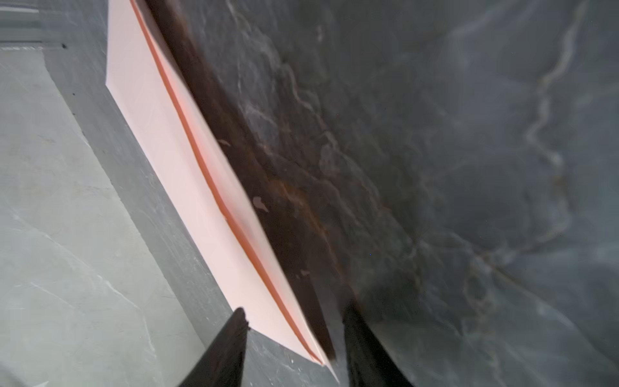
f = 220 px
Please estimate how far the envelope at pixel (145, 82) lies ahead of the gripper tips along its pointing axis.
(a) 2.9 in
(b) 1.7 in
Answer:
(a)
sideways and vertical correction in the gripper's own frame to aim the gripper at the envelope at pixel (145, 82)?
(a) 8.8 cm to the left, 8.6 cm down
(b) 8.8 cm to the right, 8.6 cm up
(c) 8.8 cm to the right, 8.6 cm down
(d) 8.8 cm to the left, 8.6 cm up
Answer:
(d)
